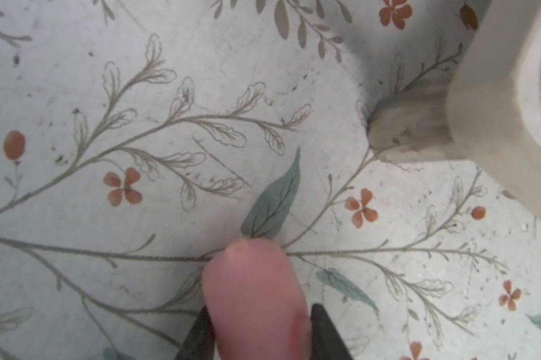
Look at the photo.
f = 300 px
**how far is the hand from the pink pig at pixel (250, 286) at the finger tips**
Roughly 17 millimetres.

